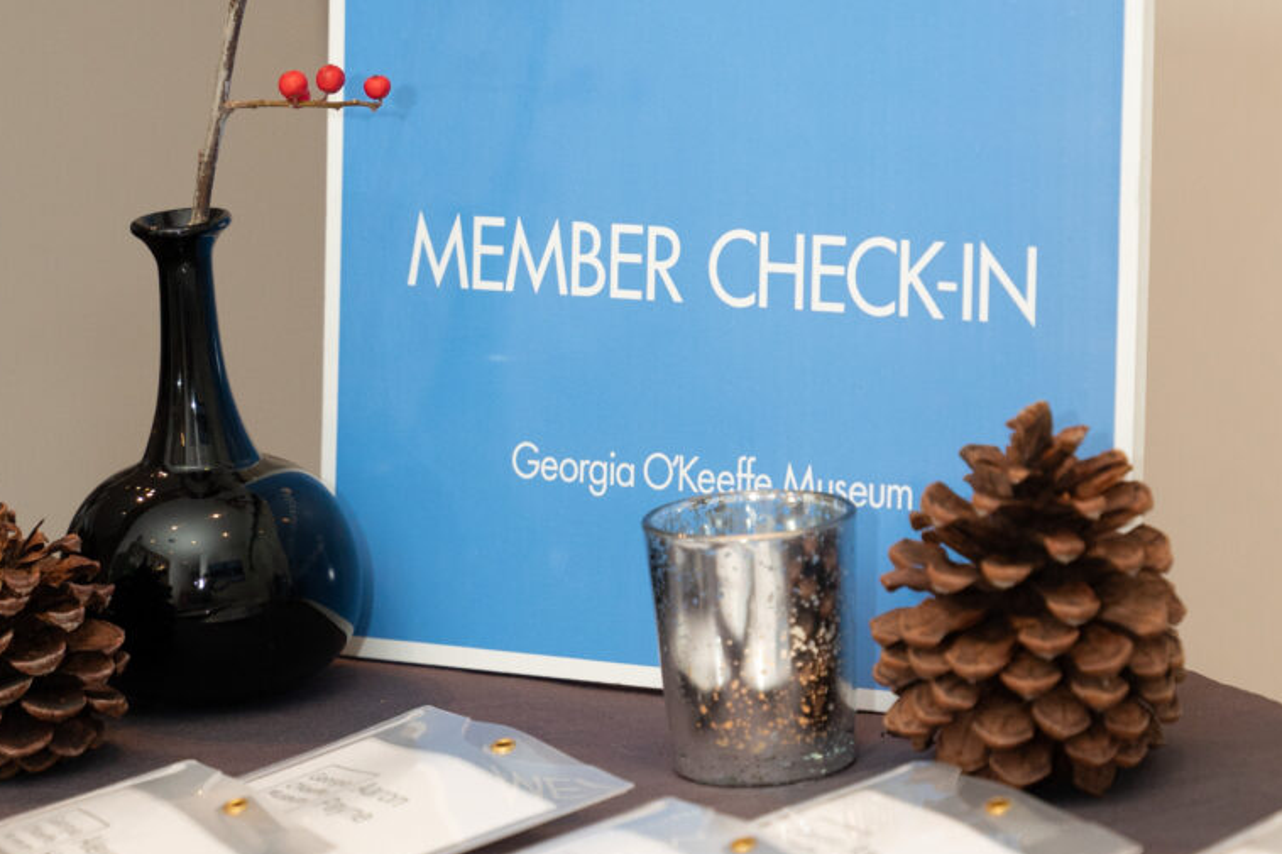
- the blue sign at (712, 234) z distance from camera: 80.9 cm
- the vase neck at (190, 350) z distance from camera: 79.2 cm
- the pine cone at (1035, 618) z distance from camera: 69.7 cm
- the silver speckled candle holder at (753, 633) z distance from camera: 71.9 cm
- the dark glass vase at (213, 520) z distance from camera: 77.8 cm
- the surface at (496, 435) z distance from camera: 83.4 cm
